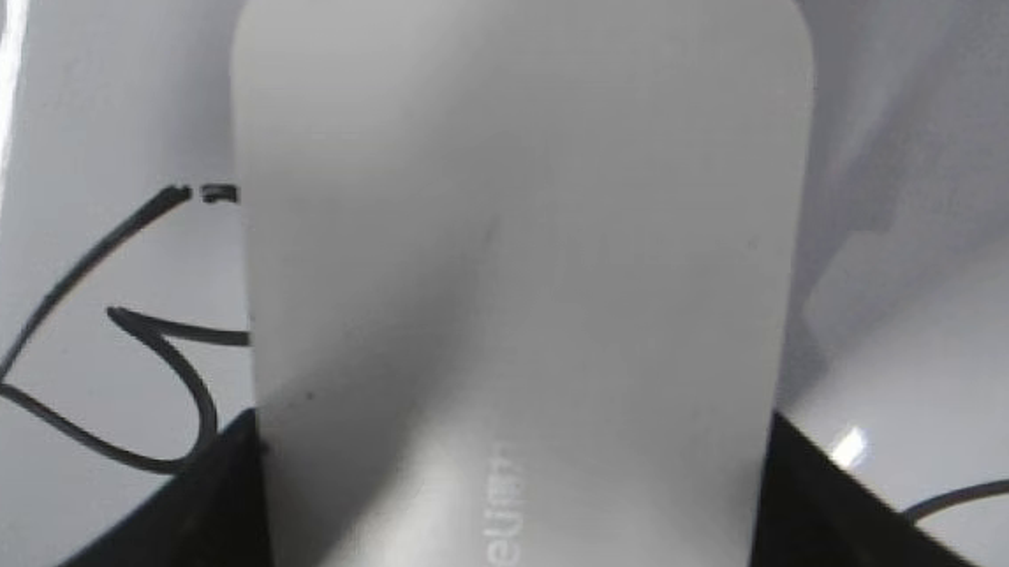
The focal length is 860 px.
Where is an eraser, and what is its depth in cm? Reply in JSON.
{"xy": [520, 296], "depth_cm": 10.2}
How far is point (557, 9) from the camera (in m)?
0.09
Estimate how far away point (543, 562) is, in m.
0.11
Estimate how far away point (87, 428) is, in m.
0.15
